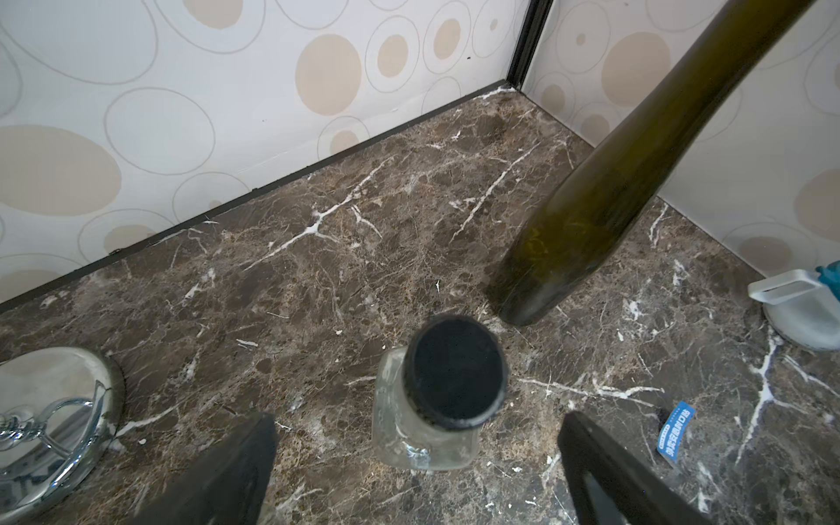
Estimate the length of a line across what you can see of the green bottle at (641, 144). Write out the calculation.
True size: about 4.1 cm
Opposite edges: (619, 124), (672, 171)
Size in the image = sqrt((672 - 619)^2 + (171 - 124)^2) = 71 px
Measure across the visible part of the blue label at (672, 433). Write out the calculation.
True size: about 6.0 cm
Opposite edges: (664, 457), (684, 402)
Size in the image = sqrt((684 - 664)^2 + (457 - 402)^2) = 59 px
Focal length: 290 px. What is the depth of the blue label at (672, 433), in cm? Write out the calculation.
Depth = focal length * true size / size in the image = 290 * 6.0 / 59 = 29.5 cm
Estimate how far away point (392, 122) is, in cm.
55.3
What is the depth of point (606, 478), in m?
0.07
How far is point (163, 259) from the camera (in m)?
0.38
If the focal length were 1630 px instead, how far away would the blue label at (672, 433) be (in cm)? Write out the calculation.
Depth = focal length * true size / size in the image = 1630 * 6.0 / 59 = 165.8 cm
